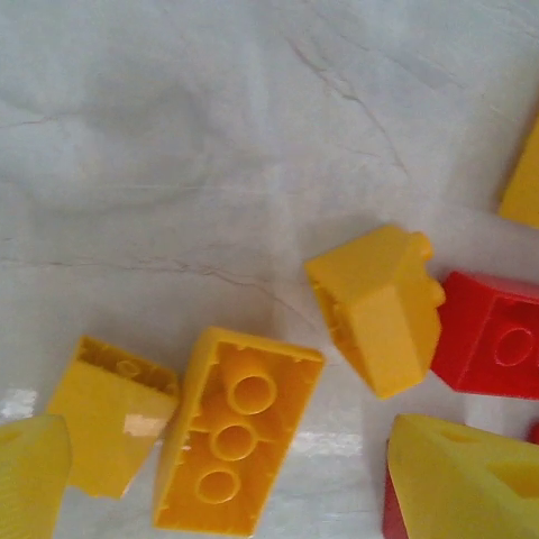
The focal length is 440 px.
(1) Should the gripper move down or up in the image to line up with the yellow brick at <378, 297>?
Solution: up
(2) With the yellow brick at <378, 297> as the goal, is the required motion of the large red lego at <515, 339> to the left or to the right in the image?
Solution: left
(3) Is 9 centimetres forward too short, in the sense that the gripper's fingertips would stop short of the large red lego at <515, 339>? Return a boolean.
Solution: false
